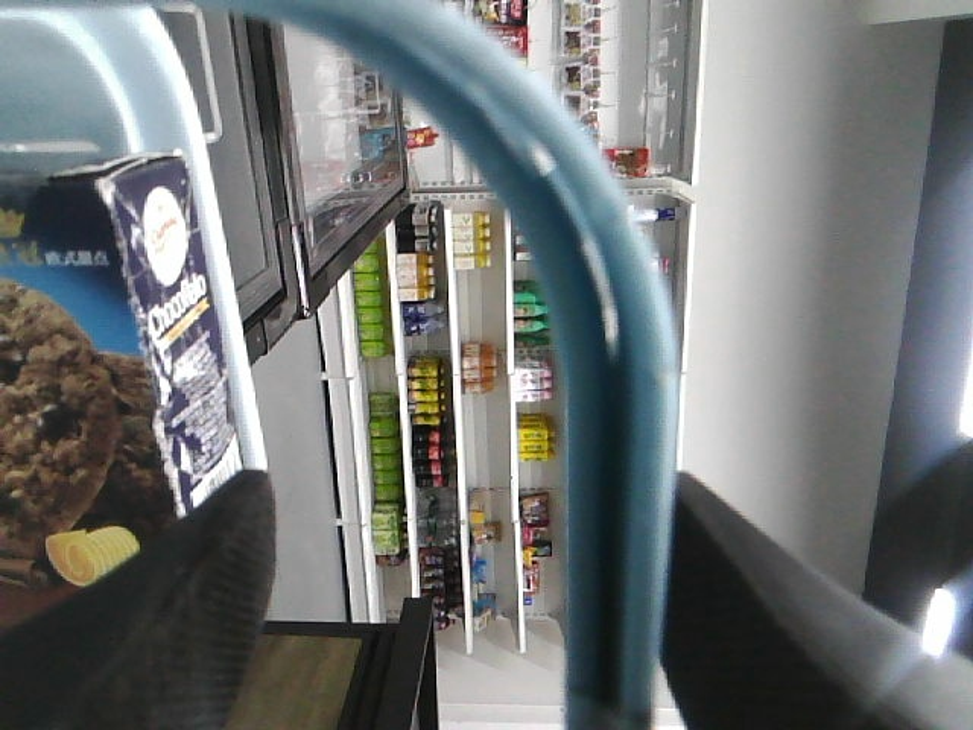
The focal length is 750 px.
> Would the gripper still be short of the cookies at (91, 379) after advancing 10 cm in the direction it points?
No.
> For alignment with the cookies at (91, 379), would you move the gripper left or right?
It's left for the cookies at (91, 379).
